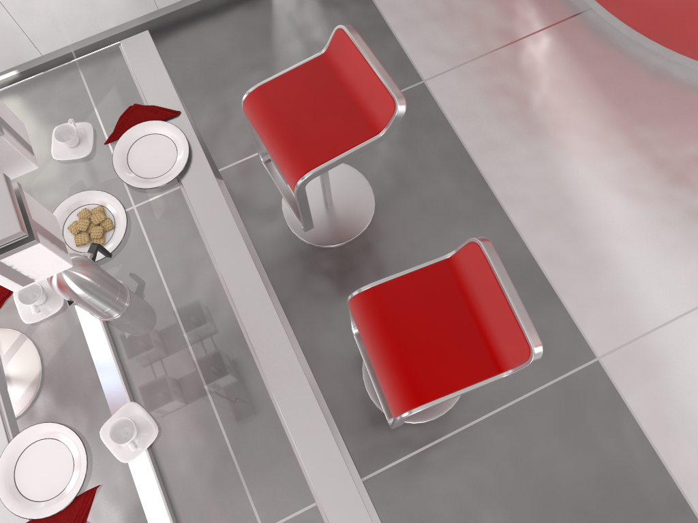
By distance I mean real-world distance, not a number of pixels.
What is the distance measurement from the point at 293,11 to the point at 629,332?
7.27ft

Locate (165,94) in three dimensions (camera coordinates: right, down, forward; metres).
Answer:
(-0.54, -0.49, 1.76)

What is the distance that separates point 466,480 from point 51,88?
6.47 ft

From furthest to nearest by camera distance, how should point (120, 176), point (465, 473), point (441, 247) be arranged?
point (441, 247) > point (465, 473) > point (120, 176)

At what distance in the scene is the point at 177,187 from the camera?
65.4 inches

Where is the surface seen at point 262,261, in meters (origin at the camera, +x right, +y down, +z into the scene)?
(-0.38, 0.00, 2.65)

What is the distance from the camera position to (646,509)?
7.45ft

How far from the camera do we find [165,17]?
3.10m

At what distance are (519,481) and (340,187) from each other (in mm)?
1429

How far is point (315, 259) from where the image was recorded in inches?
104

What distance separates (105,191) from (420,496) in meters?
1.58

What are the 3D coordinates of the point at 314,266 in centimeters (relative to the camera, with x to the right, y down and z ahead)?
(-15, 2, 263)

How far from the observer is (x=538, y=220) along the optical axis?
8.75ft

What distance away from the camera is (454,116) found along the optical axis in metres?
2.86

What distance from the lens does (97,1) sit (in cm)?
281

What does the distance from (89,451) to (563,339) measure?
1.84m

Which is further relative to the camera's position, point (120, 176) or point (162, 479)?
point (120, 176)

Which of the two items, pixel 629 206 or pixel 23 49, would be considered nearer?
pixel 629 206

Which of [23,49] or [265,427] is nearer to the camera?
[265,427]

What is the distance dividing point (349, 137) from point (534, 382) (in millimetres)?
1249

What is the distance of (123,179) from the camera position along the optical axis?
166cm

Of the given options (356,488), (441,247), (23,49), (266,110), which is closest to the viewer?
(356,488)

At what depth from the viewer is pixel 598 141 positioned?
9.14 feet
